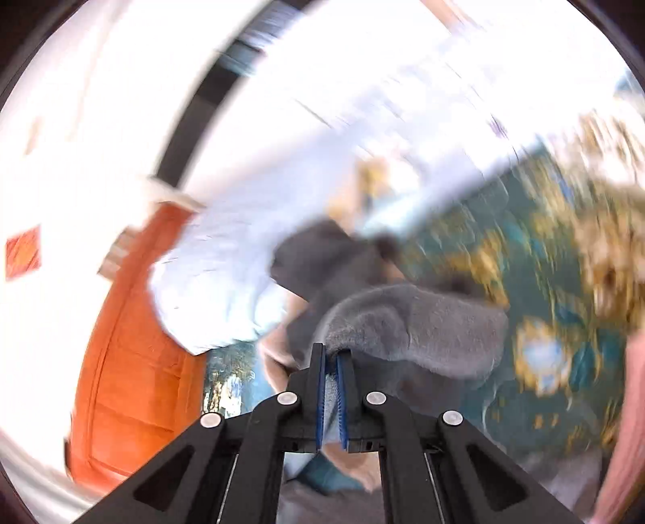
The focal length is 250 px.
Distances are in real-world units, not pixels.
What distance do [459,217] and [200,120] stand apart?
4.528 feet

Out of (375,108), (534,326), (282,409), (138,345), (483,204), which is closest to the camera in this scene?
(282,409)

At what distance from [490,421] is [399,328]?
0.210 m

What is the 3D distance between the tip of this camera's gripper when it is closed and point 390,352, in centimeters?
4.1

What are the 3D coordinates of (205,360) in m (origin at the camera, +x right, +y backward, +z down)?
(-0.577, -1.037, 0.371)

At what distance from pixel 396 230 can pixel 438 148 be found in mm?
183

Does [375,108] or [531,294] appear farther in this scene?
[375,108]

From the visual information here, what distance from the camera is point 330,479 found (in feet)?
1.075

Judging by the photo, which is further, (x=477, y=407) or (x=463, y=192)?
(x=463, y=192)

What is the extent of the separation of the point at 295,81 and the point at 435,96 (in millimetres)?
814

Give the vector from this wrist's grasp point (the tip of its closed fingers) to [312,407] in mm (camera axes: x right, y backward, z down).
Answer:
(-6, 53, 6)

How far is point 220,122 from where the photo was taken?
105.0cm

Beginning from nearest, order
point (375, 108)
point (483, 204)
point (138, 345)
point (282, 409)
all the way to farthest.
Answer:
1. point (282, 409)
2. point (483, 204)
3. point (375, 108)
4. point (138, 345)

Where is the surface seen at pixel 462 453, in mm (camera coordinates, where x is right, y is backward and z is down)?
(36, -47, 46)

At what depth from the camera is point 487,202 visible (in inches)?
12.66

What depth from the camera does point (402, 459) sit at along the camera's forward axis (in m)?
0.049

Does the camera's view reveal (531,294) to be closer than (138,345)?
Yes

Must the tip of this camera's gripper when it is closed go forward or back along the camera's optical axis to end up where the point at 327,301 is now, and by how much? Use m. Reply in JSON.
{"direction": "forward", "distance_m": 0.250}

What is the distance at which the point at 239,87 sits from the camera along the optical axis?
0.913 meters

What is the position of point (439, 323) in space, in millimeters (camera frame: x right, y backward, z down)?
(71, -144, 26)

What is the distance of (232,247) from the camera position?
748 millimetres

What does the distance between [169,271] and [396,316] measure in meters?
1.007

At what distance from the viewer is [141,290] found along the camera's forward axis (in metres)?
0.951

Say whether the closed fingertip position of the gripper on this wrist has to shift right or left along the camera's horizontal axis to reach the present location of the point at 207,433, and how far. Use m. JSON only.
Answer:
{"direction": "left", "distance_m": 0.036}

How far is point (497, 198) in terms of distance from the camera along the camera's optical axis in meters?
0.309

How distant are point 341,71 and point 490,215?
103.7 centimetres

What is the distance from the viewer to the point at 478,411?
0.227 metres
